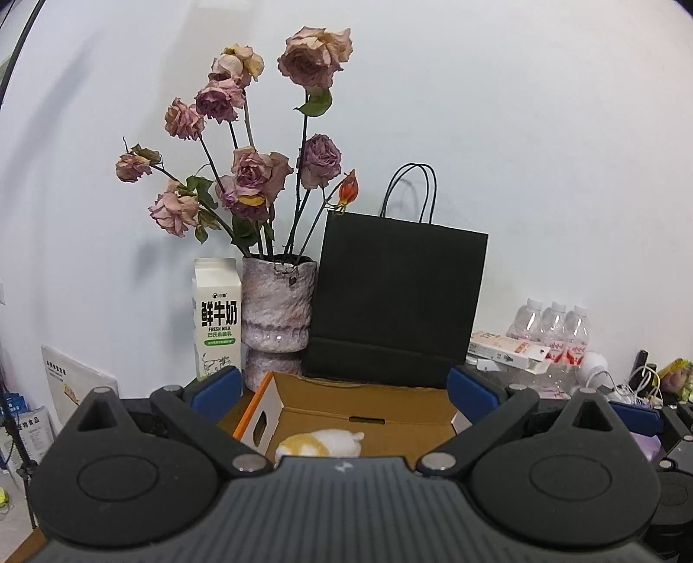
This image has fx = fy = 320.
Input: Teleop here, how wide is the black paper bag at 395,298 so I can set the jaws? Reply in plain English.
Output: I'd estimate 9.8 inches.
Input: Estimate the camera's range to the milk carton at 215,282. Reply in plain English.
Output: Around 18.4 inches.
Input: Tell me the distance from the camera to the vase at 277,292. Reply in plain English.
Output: Close to 19.2 inches.
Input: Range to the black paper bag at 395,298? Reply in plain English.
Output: I'd say 19.3 inches.
